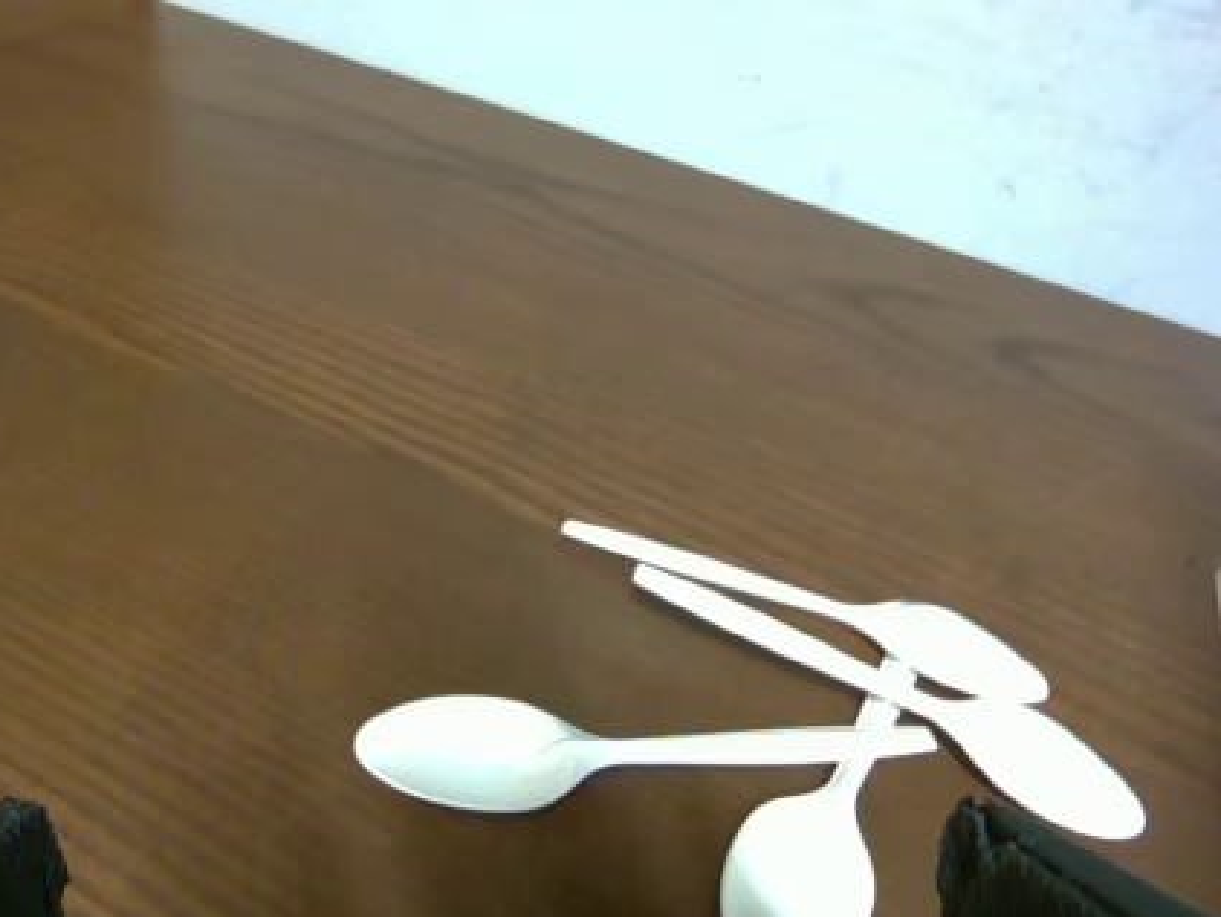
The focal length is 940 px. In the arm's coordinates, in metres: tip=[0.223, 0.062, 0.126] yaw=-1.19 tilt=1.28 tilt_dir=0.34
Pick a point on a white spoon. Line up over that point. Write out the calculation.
White spoon: pixel (478, 753)
Going straight down, the gripper lands: below the image
Gap right in the image ≈ 0.018 m
Gap up in the image ≈ 0.095 m
Image right, in the arm's axes = (cos(yaw), sin(yaw)) = (cos(-1.19), sin(-1.19)) = (0.372, -0.928)
Image up, in the arm's axes = (-sin(yaw), cos(yaw)) = (0.928, 0.372)
Move = gap right × image right + gap up × image up = 0.018 × (0.372, -0.928) + 0.095 × (0.928, 0.372) = (0.095, 0.019) m
New position = tip + move = (0.223, 0.062) + (0.095, 0.019) = (0.318, 0.081) m
Distance to move = √(0.095² + 0.019²) = 0.097 m
Lined up before the move (within 0.02 m)? 0.097 ≥ 0.02, so no
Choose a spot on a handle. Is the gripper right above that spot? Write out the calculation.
Handle: pixel (794, 747)
Going straight down, the gripper lands: below the image
Gap right in the image ≈ 0.108 m
Gap up in the image ≈ 0.106 m
Image right, in the arm's axes = (cos(yaw), sin(yaw)) = (cos(-1.19), sin(-1.19)) = (0.372, -0.928)
Image up, in the arm's axes = (-sin(yaw), cos(yaw)) = (0.928, 0.372)
Move = gap right × image right + gap up × image up = 0.108 × (0.372, -0.928) + 0.106 × (0.928, 0.372) = (0.139, -0.061) m
New position = tip + move = (0.223, 0.062) + (0.139, -0.061) = (0.362, 0.001) m
Distance to move = √(0.139² + (-0.061)²) = 0.152 m
Lined up (within 0.02 m)? 0.152 ≥ 0.02, so no
